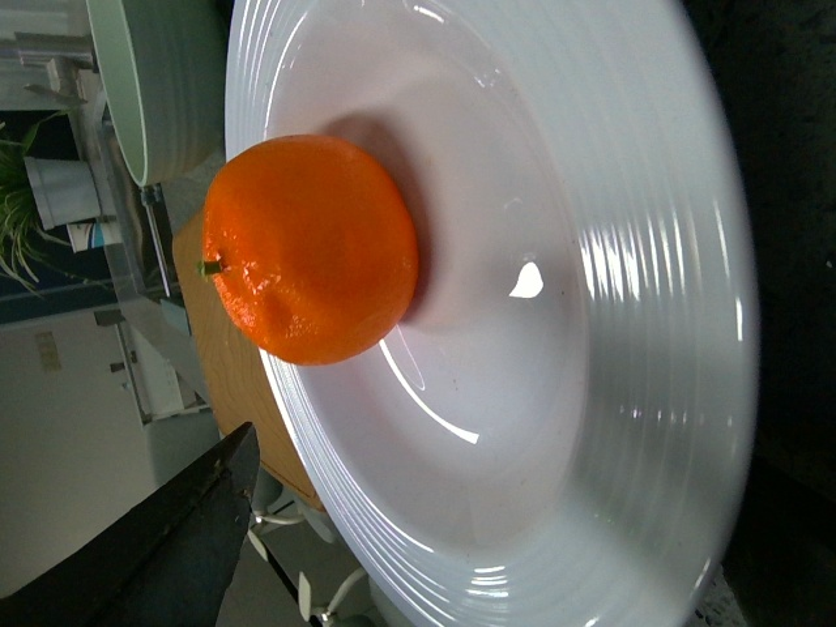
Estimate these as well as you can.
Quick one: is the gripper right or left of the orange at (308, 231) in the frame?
right
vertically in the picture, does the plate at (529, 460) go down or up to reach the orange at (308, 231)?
up
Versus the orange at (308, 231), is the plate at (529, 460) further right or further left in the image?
right
